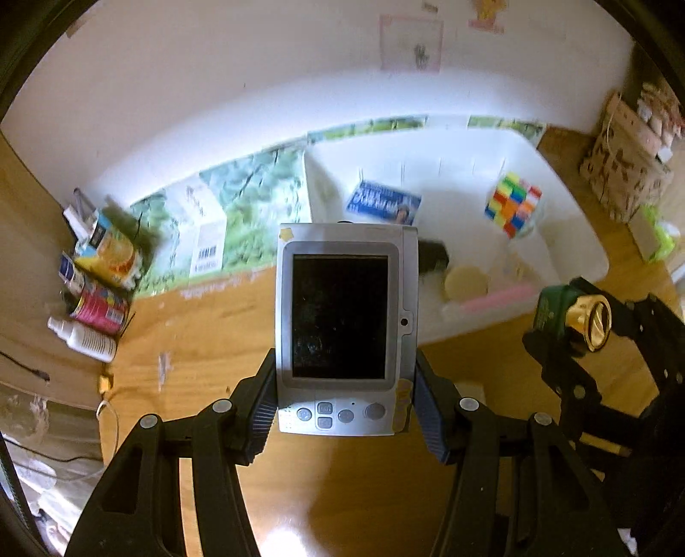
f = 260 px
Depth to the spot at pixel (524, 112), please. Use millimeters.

around 251 millimeters

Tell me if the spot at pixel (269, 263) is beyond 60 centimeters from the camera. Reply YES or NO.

NO

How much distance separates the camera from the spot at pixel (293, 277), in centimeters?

around 9.9 centimeters

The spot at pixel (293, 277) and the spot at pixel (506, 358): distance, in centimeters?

around 25.3 centimeters

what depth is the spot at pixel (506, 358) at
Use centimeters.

around 23.8 centimeters

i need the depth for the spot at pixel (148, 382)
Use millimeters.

around 273 millimeters

